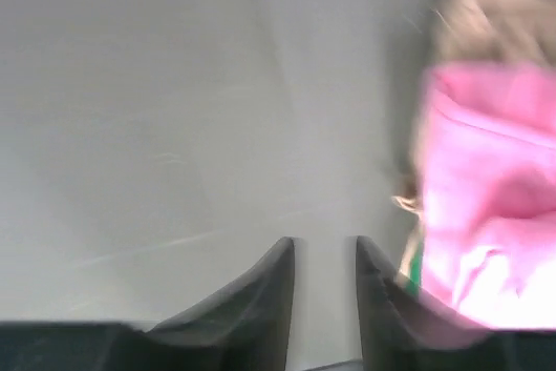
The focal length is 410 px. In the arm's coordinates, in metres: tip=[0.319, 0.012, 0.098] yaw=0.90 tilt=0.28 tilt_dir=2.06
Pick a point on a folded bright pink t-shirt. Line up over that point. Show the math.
Folded bright pink t-shirt: at (524, 185)
Going straight down, the gripper lands at: (307, 131)
Error right in the image ≈ 0.086 m
Error up in the image ≈ 0.006 m, after correcting for the viewing angle (in raw pixels, the point is below the landing spot)
Image right, in the arm's axes = (cos(yaw), sin(yaw)) = (cos(0.90), sin(0.90)) = (0.622, 0.783)
Image up, in the arm's axes = (-sin(yaw), cos(yaw)) = (-0.783, 0.622)
Move = error right × image right + error up × image up = 0.086 × (0.622, 0.783) + 0.006 × (-0.783, 0.622) = (0.049, 0.071) m
Goal = tip + move = (0.319, 0.012) + (0.049, 0.071) = (0.368, 0.083) m
Distance to move = √(0.049² + 0.071²) = 0.086 m
Lined up before the move (within 0.02 m)? 0.086 ≥ 0.02, so no
